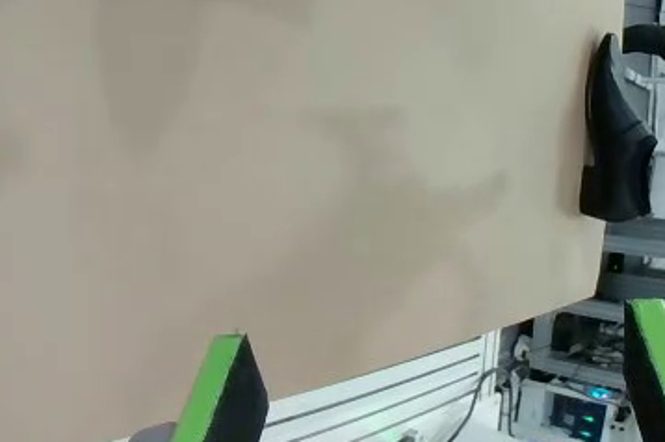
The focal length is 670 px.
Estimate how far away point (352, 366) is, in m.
0.573
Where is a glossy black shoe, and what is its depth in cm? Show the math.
Position in the image: (617, 184)
Opposite edges: (587, 126), (649, 130)
Span in pixels = √((649 - 587)² + (130 - 126)²) = 62 px
Physical span ≈ 8.9 cm
Depth = focal length × physical span / span in pixels = 670 × 8.9 / 62 = 96.2 cm
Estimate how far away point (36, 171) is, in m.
0.333
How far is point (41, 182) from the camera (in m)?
0.336
